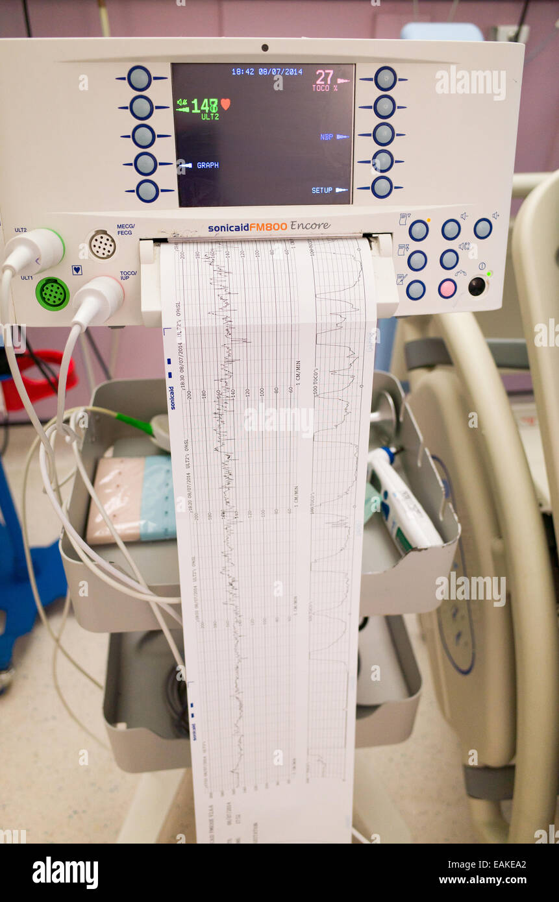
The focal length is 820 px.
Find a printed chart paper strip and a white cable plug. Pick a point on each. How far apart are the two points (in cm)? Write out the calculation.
Printed chart paper strip: at (269, 522), depth ≈ 63.9 cm
White cable plug: at (97, 301), depth ≈ 59.6 cm
Offset across the image ≈ 20.7 cm
Depth offset = 63.9 − 59.6 = 4.3 cm
Total distance = √(offset across the image² + depth offset²) = √(20.7² + 4.3²) = 21.1 cm
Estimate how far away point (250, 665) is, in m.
0.68
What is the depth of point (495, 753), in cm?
89.0
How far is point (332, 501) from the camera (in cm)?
64.0
